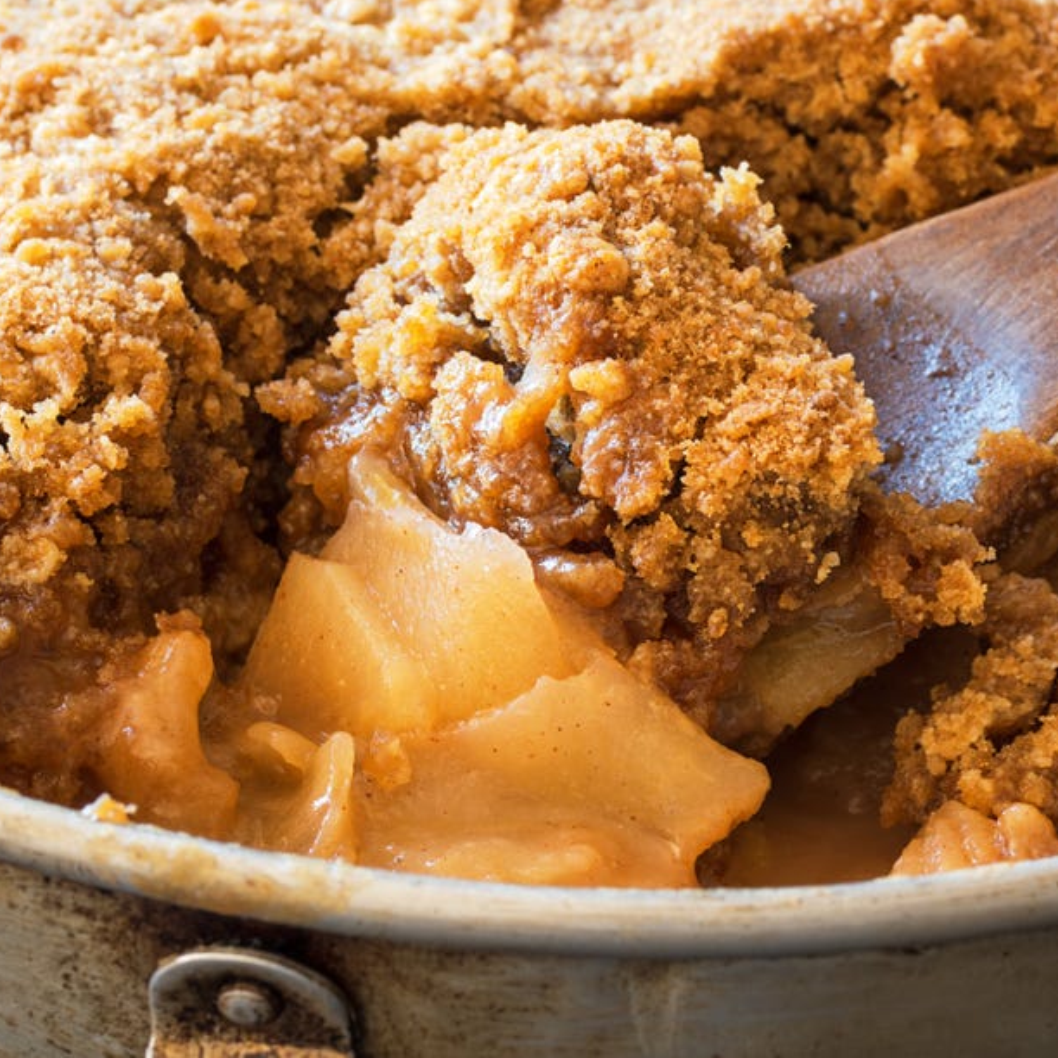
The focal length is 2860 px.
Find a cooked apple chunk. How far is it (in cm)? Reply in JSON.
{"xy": [464, 718], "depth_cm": 36.7}
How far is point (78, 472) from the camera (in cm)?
36.8
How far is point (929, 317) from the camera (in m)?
0.414
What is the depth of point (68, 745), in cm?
36.1
